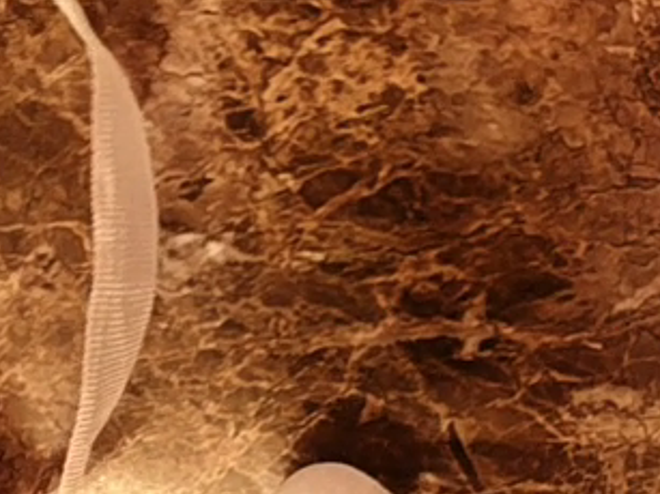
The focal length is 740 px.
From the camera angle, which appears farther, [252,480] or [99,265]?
[252,480]

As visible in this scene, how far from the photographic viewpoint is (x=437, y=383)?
5.65 inches

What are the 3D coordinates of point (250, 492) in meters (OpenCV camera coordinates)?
(-0.018, 0.052, 0.151)

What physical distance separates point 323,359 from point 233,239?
0.030 meters

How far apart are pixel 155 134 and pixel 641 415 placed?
0.114 m

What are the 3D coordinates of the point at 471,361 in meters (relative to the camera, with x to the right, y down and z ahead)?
(0.028, 0.023, 0.142)

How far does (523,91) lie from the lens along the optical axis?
0.135 metres

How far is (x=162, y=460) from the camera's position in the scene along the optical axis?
152 mm

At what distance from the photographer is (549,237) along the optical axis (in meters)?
0.138

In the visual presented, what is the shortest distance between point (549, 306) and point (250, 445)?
0.221 ft

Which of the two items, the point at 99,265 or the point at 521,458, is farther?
the point at 521,458

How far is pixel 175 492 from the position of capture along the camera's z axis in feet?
0.500

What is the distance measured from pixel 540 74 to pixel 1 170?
0.371 feet

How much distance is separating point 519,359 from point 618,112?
0.053 metres

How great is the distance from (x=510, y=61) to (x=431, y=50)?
0.051 feet

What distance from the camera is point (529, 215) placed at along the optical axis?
138 millimetres

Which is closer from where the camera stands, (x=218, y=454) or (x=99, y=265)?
(x=99, y=265)

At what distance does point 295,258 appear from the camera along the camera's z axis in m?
0.143

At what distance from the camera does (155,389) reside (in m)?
0.150

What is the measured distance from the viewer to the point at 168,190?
0.144 meters

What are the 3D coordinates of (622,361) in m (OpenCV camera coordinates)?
(0.058, 0.024, 0.139)
